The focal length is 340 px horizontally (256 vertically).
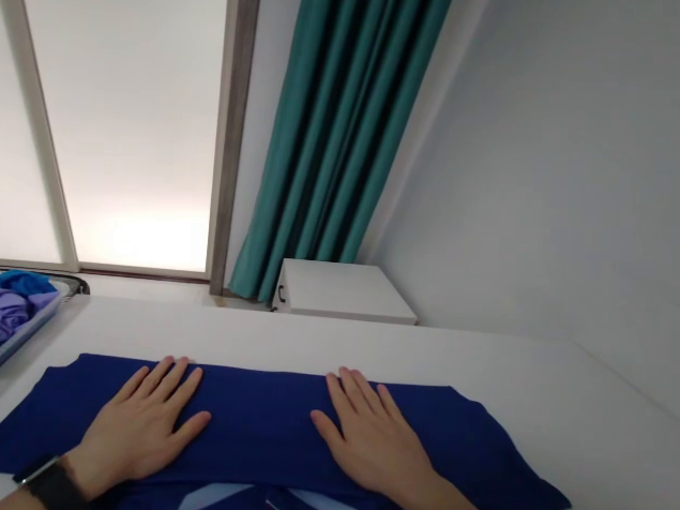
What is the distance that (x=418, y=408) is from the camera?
1.564ft

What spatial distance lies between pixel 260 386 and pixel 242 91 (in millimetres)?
1225

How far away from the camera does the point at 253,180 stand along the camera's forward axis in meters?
1.281

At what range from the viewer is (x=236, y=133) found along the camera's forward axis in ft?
3.957

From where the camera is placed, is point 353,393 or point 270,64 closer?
point 353,393

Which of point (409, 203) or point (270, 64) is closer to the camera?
point (270, 64)

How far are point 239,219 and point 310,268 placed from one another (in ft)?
1.352

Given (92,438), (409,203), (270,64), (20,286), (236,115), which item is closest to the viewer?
(92,438)

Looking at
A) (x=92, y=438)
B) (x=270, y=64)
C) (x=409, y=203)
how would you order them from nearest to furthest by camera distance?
1. (x=92, y=438)
2. (x=270, y=64)
3. (x=409, y=203)

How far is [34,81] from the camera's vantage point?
0.970m

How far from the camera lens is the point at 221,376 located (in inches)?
17.23

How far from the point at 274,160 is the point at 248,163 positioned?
0.444ft

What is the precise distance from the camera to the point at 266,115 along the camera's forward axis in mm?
1116

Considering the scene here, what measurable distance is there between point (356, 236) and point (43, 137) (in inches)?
57.95

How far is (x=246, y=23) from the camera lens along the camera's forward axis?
97.7cm

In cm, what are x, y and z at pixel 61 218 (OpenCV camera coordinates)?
(-145.2, -25.2, 144.9)

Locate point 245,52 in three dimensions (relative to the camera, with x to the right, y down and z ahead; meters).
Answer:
(-0.300, -0.891, 1.028)

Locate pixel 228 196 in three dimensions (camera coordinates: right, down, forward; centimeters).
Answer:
(-46.6, -33.3, 135.5)

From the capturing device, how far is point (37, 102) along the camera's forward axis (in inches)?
40.19

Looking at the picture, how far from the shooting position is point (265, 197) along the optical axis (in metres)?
1.287

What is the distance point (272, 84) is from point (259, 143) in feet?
0.805

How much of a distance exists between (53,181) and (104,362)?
1538 millimetres
